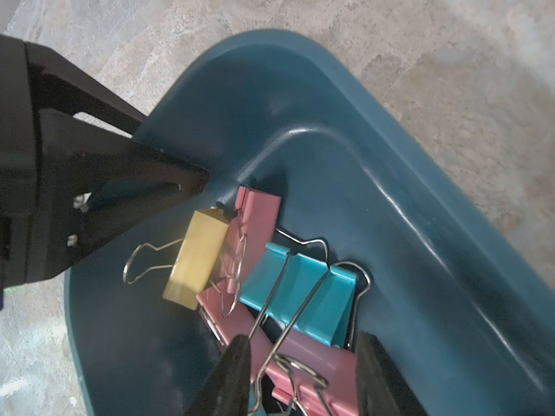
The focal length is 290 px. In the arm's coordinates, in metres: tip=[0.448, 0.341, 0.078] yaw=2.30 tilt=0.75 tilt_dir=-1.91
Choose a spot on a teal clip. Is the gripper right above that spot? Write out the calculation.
Teal clip: at (322, 321)
Where the gripper would land: (338, 319)
Error right in the image ≈ -0.006 m
Error up in the image ≈ -0.001 m
Image right, in the arm's axes = (cos(yaw), sin(yaw)) = (cos(2.30), sin(2.30)) = (-0.666, 0.746)
Image up, in the arm's axes = (-sin(yaw), cos(yaw)) = (-0.746, -0.666)
Move = error right × image right + error up × image up = -0.006 × (-0.666, 0.746) + (-0.001) × (-0.746, -0.666) = (0.005, -0.004) m
Target = tip + move = (0.448, 0.341) + (0.005, -0.004) = (0.453, 0.337) m
Length of the move = √(0.005² + (-0.004)²) = 0.006 m
Lined up (within 0.02 m)? 0.006 < 0.02, so yes
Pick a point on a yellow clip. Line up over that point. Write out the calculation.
Yellow clip: at (204, 240)
Where the gripper would land: (338, 319)
Error right in the image ≈ -0.075 m
Error up in the image ≈ 0.031 m
Image right, in the arm's axes = (cos(yaw), sin(yaw)) = (cos(2.30), sin(2.30)) = (-0.666, 0.746)
Image up, in the arm's axes = (-sin(yaw), cos(yaw)) = (-0.746, -0.666)
Move = error right × image right + error up × image up = -0.075 × (-0.666, 0.746) + 0.031 × (-0.746, -0.666) = (0.027, -0.077) m
Target = tip + move = (0.448, 0.341) + (0.027, -0.077) = (0.475, 0.264) m
Length of the move = √(0.027² + (-0.077)²) = 0.082 m
Lined up already (within 0.02 m)? 0.082 ≥ 0.02, so no
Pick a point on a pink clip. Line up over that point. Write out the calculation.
Pink clip: at (253, 224)
Where the gripper would land: (338, 319)
Error right in the image ≈ -0.045 m
Error up in the image ≈ 0.039 m
Image right, in the arm's axes = (cos(yaw), sin(yaw)) = (cos(2.30), sin(2.30)) = (-0.666, 0.746)
Image up, in the arm's axes = (-sin(yaw), cos(yaw)) = (-0.746, -0.666)
Move = error right × image right + error up × image up = -0.045 × (-0.666, 0.746) + 0.039 × (-0.746, -0.666) = (0.001, -0.060) m
Target = tip + move = (0.448, 0.341) + (0.001, -0.060) = (0.449, 0.281) m
Length of the move = √(0.001² + (-0.060)²) = 0.060 m
Lined up already (within 0.02 m)? 0.060 ≥ 0.02, so no
